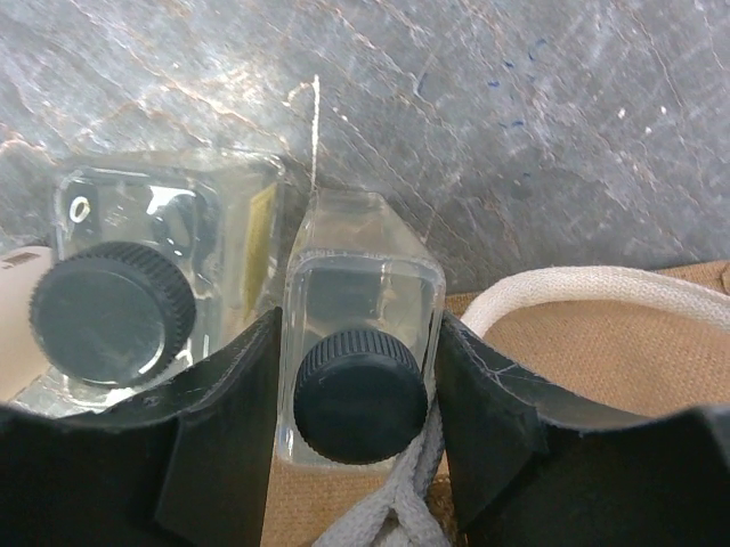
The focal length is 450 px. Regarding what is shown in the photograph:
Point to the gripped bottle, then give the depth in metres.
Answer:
[363, 299], 0.132 metres

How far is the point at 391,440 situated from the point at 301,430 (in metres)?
0.024

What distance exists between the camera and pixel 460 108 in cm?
26.6

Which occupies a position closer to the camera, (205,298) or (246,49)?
(205,298)

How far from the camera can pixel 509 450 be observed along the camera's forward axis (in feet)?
0.246

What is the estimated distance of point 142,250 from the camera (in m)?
0.110

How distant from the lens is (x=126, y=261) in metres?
0.104

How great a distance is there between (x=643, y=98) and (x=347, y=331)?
260mm

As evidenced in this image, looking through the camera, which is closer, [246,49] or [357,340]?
[357,340]

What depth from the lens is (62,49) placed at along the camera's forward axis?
24.4 centimetres

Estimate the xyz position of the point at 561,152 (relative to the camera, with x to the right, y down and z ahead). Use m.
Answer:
(0.123, -0.077, 0.276)

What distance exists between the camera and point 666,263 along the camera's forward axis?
302 mm

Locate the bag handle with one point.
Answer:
(570, 291)

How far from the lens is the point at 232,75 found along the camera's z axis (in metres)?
0.253

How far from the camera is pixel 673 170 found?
284mm

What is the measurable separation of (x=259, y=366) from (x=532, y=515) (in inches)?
2.68

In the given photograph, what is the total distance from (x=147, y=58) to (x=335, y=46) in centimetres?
10.6

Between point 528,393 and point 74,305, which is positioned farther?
point 74,305

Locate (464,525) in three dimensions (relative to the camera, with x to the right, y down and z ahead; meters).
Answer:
(0.024, 0.062, 0.108)
